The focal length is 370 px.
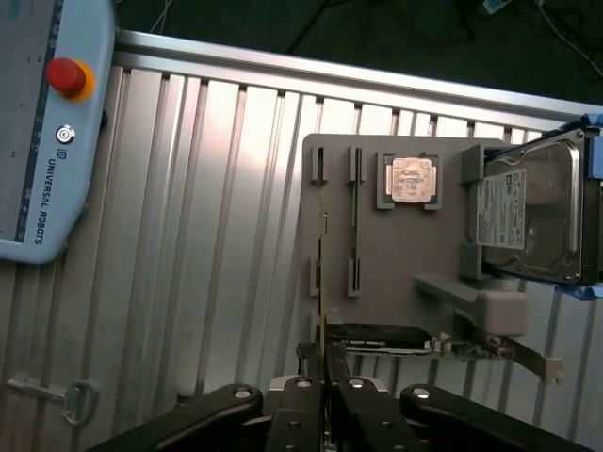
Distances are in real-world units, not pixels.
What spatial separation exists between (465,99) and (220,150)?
260 millimetres

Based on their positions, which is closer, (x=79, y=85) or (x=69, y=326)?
(x=79, y=85)

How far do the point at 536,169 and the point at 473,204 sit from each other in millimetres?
94

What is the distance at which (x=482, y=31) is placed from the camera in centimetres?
120.8

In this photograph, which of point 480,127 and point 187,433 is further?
point 480,127

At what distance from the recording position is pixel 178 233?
1.243 ft

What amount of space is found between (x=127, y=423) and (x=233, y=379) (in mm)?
118

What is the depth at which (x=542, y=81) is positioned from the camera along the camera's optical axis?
121.5cm

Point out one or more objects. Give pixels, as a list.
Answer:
- ram [323, 282]

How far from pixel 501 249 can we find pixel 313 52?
1.066m

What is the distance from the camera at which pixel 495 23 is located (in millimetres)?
1211

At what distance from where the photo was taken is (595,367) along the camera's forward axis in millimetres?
388

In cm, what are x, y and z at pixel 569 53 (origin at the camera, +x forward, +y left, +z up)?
(122.4, -89.8, 59.2)

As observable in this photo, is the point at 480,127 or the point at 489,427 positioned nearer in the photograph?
the point at 489,427

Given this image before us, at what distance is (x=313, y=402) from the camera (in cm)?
9.4

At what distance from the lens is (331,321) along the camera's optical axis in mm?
346

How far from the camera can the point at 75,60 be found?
342mm

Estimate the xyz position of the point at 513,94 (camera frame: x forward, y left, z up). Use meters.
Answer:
(0.385, -0.223, 0.143)
